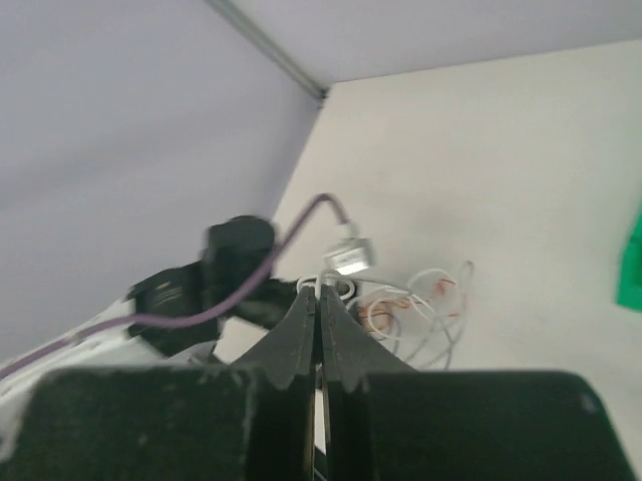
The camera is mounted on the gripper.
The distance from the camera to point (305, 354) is 0.08 m.
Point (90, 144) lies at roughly 0.71 m from the camera.
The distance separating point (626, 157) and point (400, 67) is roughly 0.45 m.
